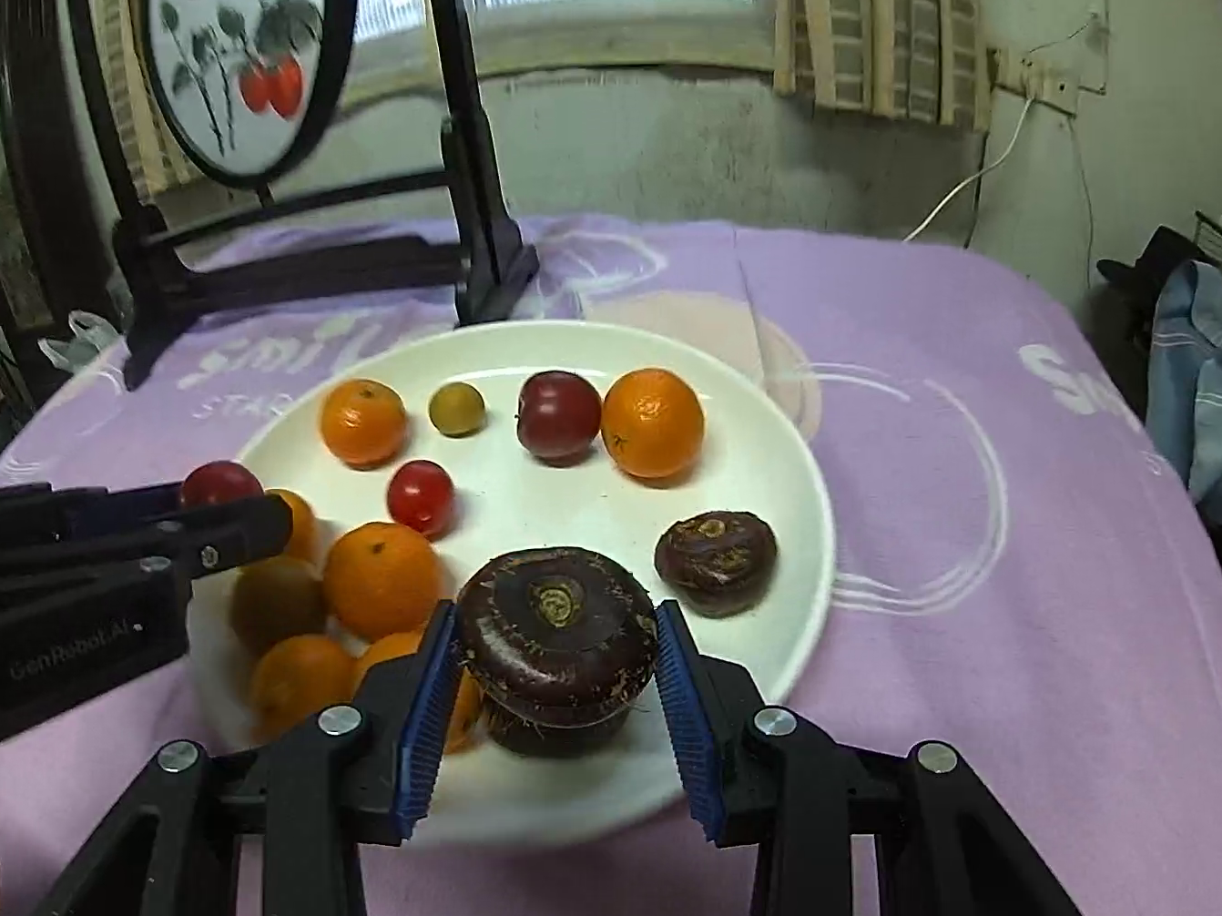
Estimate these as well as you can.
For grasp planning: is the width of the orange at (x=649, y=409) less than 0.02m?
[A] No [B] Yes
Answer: [A]
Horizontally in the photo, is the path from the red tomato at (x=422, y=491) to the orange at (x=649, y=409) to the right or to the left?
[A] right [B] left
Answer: [A]
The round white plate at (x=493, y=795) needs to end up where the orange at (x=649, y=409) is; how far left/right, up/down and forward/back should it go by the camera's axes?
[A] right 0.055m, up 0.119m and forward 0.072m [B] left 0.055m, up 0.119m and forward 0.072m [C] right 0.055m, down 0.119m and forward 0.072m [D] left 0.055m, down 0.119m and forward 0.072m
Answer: [A]
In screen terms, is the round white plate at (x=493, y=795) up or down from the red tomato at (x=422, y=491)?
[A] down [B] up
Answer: [A]
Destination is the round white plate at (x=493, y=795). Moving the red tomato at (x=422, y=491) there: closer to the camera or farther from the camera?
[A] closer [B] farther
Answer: [A]
